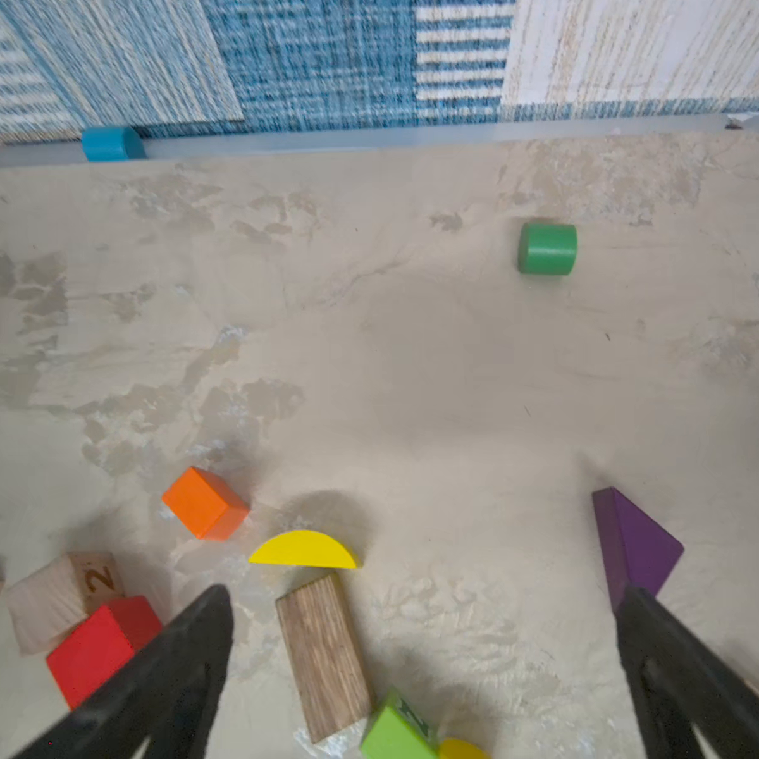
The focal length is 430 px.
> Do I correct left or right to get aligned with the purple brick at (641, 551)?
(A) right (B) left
A
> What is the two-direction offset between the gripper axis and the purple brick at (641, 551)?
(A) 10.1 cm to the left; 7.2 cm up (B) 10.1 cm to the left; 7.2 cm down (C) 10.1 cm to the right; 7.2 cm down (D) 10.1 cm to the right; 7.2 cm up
C
